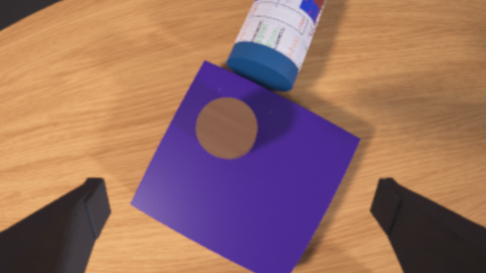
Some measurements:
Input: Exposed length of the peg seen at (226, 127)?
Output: approx. 4 cm
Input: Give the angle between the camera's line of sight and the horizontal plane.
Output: approx. 84 deg
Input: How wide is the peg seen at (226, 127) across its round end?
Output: approx. 4 cm
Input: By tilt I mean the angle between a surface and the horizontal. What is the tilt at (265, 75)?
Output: approx. 90 deg
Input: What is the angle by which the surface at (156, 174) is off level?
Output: approx. 0 deg
